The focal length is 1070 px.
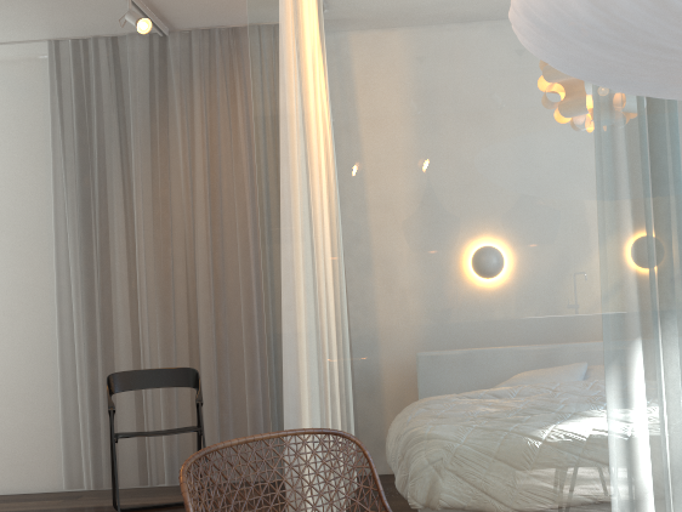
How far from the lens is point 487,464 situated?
336cm

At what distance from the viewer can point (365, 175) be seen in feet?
11.3

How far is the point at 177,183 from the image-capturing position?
6.53m

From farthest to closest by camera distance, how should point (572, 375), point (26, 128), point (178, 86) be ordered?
point (26, 128)
point (178, 86)
point (572, 375)

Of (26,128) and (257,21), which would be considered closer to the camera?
(257,21)

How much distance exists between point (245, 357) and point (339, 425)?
120 inches

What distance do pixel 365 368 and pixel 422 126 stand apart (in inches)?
31.2

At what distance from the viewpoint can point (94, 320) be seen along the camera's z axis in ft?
21.3

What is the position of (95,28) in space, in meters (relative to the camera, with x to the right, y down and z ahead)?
(-1.45, -1.35, 6.44)

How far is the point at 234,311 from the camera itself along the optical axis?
255 inches

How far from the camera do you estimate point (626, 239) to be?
3355mm

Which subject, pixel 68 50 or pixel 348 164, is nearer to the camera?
pixel 348 164

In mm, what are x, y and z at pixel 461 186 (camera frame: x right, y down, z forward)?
(385, -222, 3412)

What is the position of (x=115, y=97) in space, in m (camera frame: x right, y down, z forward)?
(-1.37, -0.96, 6.60)

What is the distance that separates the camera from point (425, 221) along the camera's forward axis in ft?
11.2

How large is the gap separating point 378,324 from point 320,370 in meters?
0.23

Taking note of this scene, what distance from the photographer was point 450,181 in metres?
3.41

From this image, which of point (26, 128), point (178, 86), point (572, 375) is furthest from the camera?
point (26, 128)

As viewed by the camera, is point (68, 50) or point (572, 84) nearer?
point (572, 84)

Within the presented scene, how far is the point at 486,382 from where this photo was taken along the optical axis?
3.37 meters

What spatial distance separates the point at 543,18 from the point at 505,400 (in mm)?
1547

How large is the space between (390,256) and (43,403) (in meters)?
4.12

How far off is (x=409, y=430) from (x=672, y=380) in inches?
33.1
